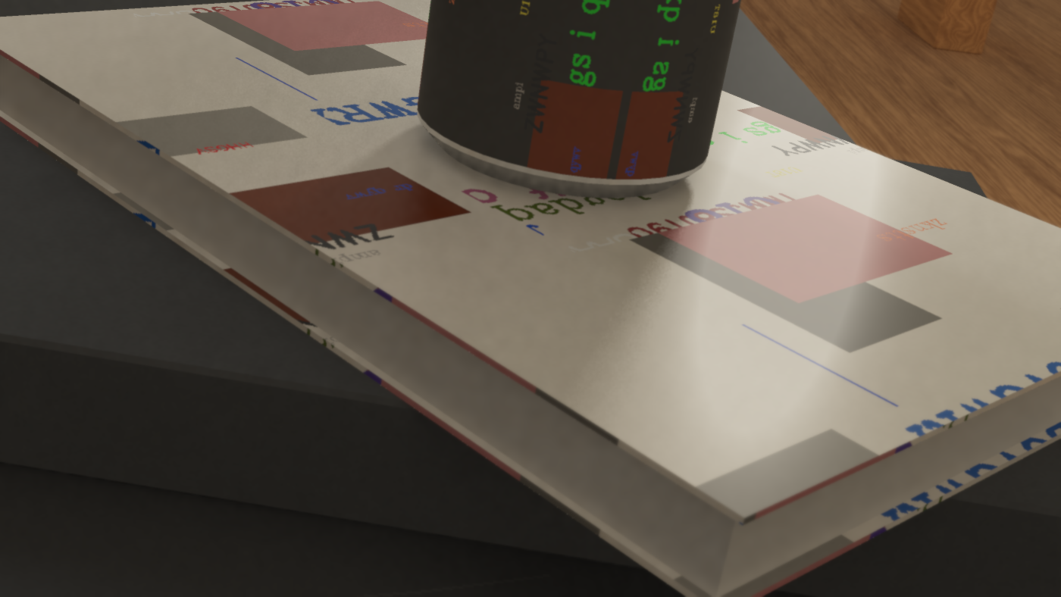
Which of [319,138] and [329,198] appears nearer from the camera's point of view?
[329,198]

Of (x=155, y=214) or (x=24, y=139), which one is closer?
(x=155, y=214)

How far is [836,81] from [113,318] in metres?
2.935

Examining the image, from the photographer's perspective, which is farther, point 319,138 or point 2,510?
point 319,138

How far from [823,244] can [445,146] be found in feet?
0.216

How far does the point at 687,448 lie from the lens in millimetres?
178

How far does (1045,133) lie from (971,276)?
2.848m

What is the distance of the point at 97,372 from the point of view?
0.681 feet

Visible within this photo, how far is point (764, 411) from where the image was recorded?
0.625 feet

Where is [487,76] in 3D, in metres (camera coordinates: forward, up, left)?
(0.243, 0.036, 0.007)

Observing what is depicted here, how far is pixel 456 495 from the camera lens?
0.696 ft

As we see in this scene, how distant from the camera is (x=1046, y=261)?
25.8 centimetres

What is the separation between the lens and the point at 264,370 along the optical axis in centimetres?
20.9

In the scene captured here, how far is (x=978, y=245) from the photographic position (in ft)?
0.854

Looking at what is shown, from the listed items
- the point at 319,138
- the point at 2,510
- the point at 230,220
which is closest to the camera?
the point at 2,510

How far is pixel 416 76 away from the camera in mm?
301

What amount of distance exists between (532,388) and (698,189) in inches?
3.46

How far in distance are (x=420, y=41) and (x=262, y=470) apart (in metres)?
0.139

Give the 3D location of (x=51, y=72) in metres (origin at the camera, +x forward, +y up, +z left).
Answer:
(0.268, 0.041, 0.086)

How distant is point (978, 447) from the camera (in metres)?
0.212

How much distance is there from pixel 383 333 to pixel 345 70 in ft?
0.332

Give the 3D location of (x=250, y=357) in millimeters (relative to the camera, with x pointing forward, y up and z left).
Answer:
(212, -8, 40)

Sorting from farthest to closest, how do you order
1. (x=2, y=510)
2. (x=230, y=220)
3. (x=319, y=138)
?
(x=319, y=138) → (x=230, y=220) → (x=2, y=510)
